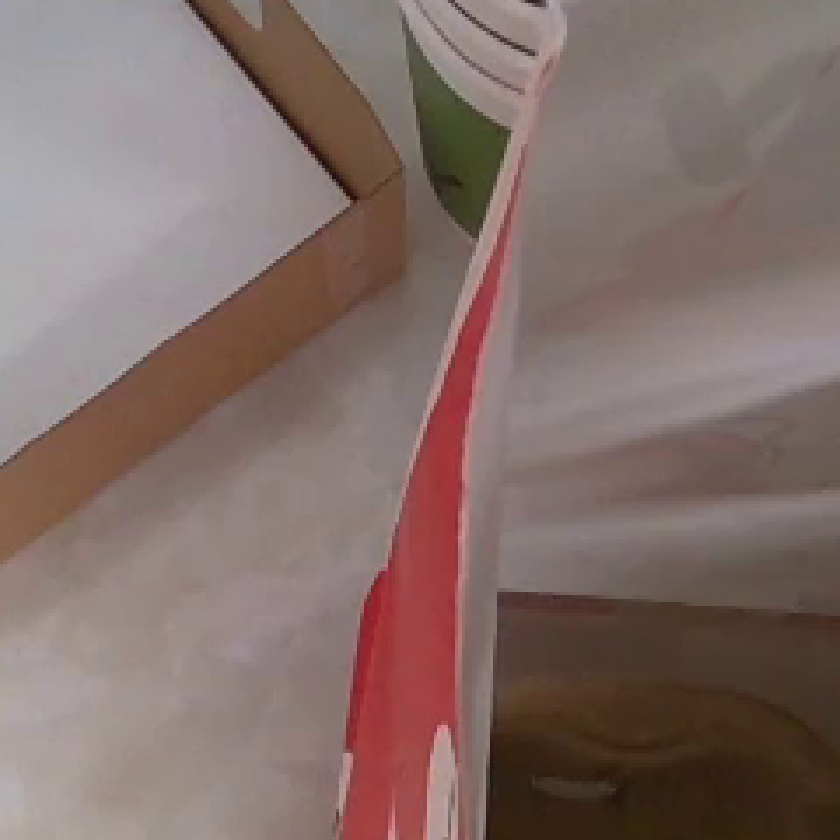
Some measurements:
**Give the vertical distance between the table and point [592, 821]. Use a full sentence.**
Point [592, 821] is 2.8 cm above the table.

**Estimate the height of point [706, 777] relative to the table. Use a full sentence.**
Measured up from the table, point [706, 777] is at 3.5 cm.

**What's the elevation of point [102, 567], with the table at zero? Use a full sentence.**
Point [102, 567] is 0.0 cm above the table.

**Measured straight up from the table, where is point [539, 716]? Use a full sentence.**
Measured up from the table, point [539, 716] is at 3.6 cm.

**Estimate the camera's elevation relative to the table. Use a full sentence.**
The camera is 33.7 cm above the table.

